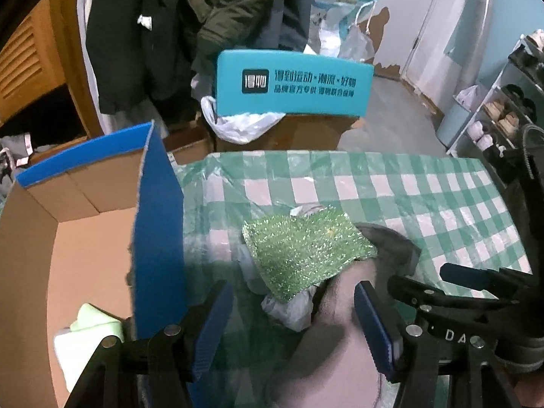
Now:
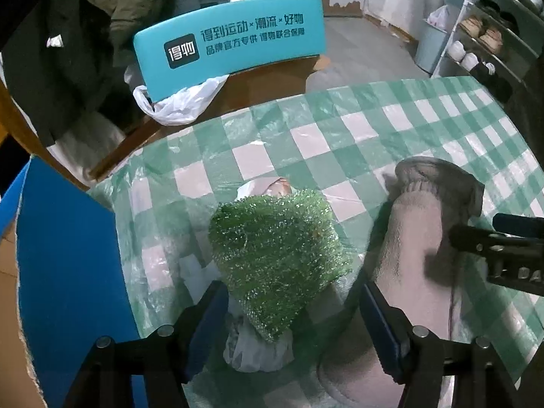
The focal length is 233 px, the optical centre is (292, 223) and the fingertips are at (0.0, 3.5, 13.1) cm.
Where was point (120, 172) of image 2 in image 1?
[196, 164]
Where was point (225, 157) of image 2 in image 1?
[284, 182]
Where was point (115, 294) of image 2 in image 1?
[177, 255]
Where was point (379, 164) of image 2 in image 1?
[390, 216]
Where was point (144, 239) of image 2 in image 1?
[213, 222]
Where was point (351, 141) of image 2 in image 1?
[373, 195]
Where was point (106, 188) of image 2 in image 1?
[179, 172]
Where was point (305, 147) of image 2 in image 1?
[341, 191]
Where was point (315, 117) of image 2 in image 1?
[353, 171]
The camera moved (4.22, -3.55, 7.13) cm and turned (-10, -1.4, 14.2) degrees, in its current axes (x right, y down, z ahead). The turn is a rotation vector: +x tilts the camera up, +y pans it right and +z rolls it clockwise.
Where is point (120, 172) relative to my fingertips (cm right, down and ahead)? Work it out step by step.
Same point in image 1: (196, 164)
Lens distortion: too large to triangulate
Depth by eye ≈ 18.7 cm
Right of the camera ≈ -17.7 cm
Down from the camera ≈ -5.2 cm
Offset = (right, down, depth) - fingertips = (-17.7, -5.2, 18.7) - (0.0, 3.5, 13.1) = (-17.7, -8.7, 5.6) cm
Between the fingers? no
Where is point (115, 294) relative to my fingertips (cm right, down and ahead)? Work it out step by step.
Same point in image 1: (177, 255)
Lens distortion: too large to triangulate
Depth by eye ≈ 13.8 cm
Right of the camera ≈ -13.9 cm
Down from the camera ≈ 5.6 cm
Offset = (right, down, depth) - fingertips = (-13.9, 5.6, 13.8) - (0.0, 3.5, 13.1) = (-13.9, 2.1, 0.7) cm
Between the fingers? no
